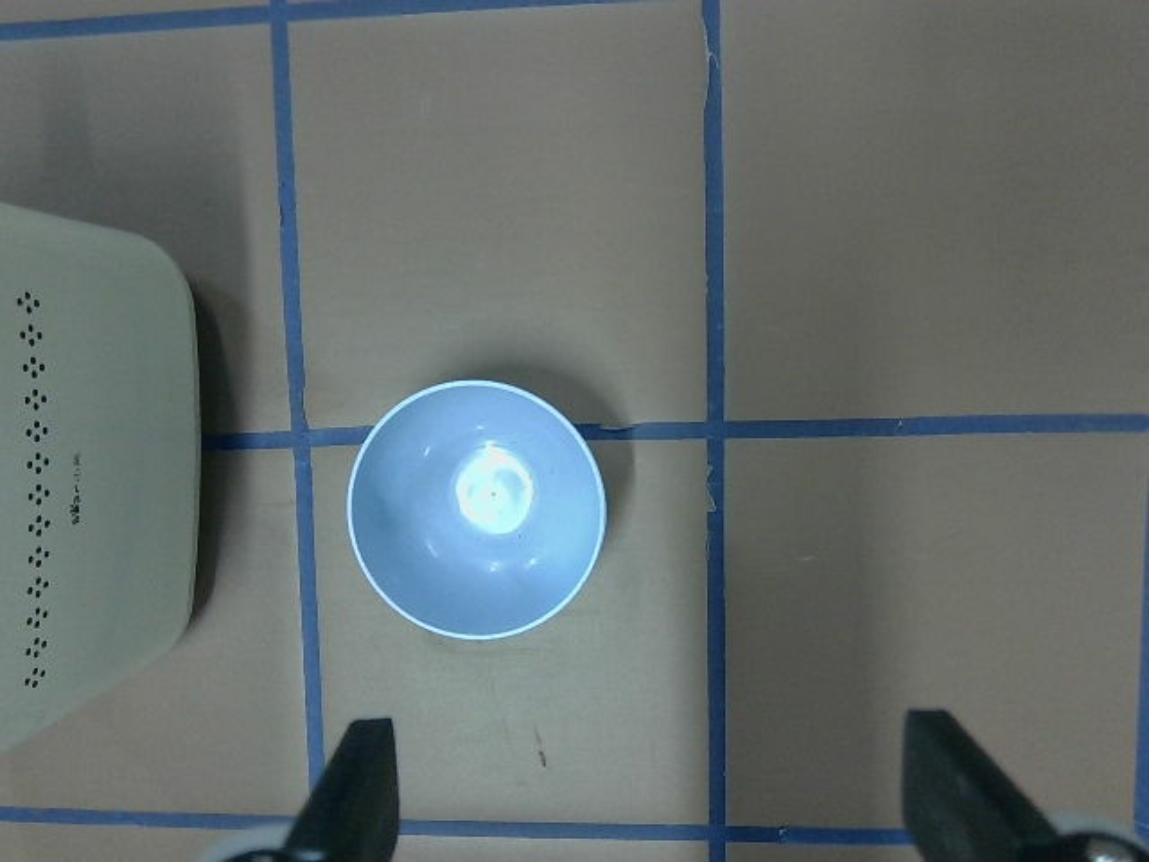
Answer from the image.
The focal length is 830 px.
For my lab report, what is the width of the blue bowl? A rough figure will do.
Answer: I'd say 13 cm.
